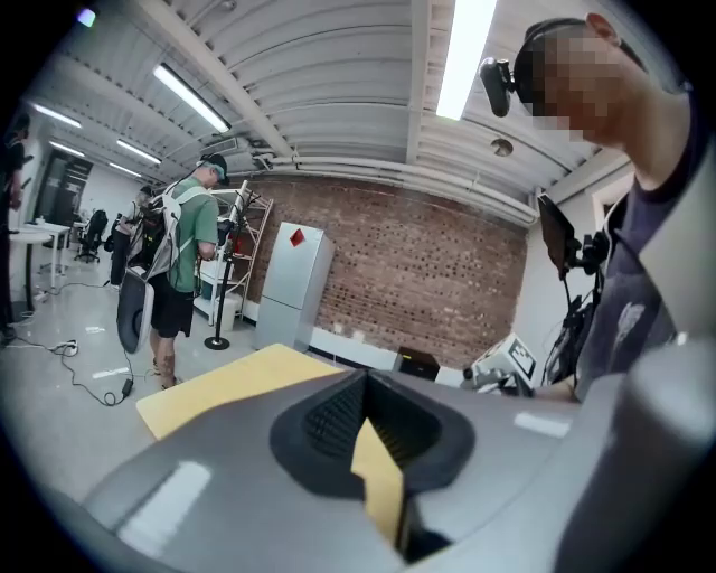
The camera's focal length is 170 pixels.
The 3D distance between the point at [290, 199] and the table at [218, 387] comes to 2.7 m.
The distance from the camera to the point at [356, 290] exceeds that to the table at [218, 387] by 1.8 m.
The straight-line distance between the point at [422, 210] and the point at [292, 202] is 1.9 m.
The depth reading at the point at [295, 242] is 1.6 m.
